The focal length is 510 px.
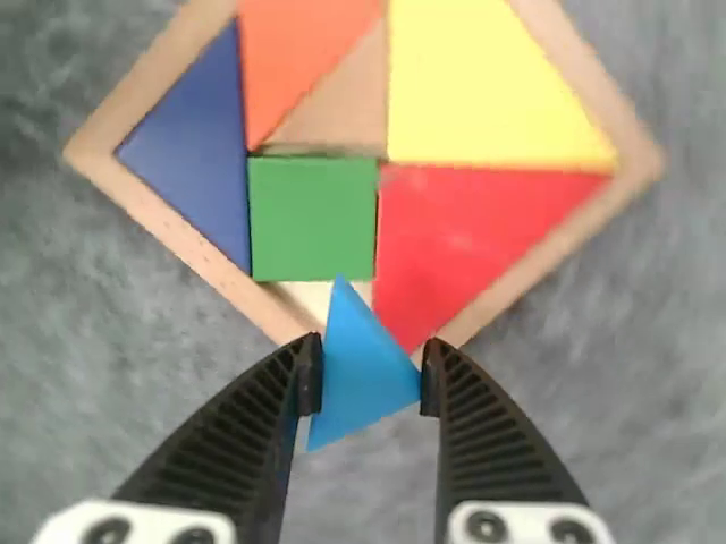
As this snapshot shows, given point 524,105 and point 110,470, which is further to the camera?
point 110,470

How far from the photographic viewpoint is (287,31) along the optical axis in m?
0.133

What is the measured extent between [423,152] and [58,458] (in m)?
0.157

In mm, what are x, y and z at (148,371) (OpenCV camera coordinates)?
(-73, 32, 165)

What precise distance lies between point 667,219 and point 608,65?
5.3 cm

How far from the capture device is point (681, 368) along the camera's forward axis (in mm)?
184

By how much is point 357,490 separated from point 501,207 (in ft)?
0.374

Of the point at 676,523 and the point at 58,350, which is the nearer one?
the point at 58,350

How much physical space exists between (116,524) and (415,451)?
0.417 ft

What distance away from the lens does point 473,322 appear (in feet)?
0.529

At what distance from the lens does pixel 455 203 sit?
14.9 centimetres

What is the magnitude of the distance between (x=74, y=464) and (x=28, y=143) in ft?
0.347

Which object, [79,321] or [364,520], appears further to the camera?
[364,520]

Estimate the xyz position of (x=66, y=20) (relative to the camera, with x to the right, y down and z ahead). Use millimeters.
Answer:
(-81, -66, 134)

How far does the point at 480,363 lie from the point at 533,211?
2.20 inches

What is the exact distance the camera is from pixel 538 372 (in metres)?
0.179

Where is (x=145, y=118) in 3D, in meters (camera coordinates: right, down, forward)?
(-0.062, -0.042, 0.138)

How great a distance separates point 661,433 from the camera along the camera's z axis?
19.3 centimetres

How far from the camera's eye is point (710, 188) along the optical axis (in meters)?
0.164

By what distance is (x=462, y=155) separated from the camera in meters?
0.146

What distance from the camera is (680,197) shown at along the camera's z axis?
16.4cm
